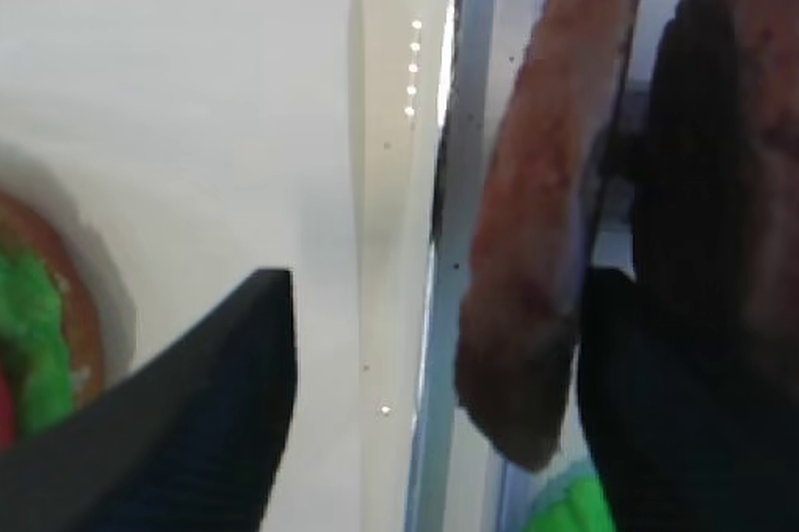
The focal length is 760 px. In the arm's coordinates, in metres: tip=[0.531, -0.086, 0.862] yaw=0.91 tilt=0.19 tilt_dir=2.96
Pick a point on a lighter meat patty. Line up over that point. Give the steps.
Lighter meat patty: pixel (536, 280)
Going straight down, the gripper lands at: (460, 196)
Offset right in the image: about 0.015 m
Offset up in the image: about 0.014 m (measured parallel to the ground, though from here the point appears below the landing spot)
Image right, in the arm's axes = (cos(yaw), sin(yaw)) = (cos(0.91), sin(0.91)) = (0.614, 0.790)
Image up, in the arm's axes = (-sin(yaw), cos(yaw)) = (-0.790, 0.614)
Move = offset right * image right + offset up * image up = 0.015 * (0.614, 0.790) + 0.014 * (-0.790, 0.614) = (-0.002, 0.020) m
Target = tip + move = (0.531, -0.086) + (-0.002, 0.020) = (0.529, -0.066) m
Length of the move = sqrt((-0.002)^2 + 0.020^2) = 0.02010 m
Lined up already (within 0.02 m)? 0.02010 >= 0.02, so no
